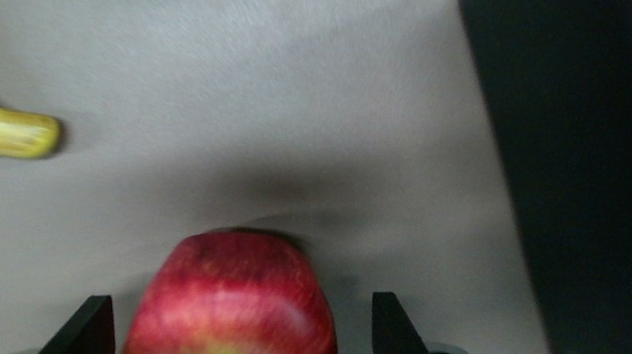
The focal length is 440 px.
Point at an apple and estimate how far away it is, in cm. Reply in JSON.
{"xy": [230, 326], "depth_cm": 11.6}
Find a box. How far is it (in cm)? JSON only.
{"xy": [577, 145], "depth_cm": 12.0}
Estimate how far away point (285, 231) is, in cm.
17.6
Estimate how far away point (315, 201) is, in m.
0.175
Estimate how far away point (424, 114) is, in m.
0.172
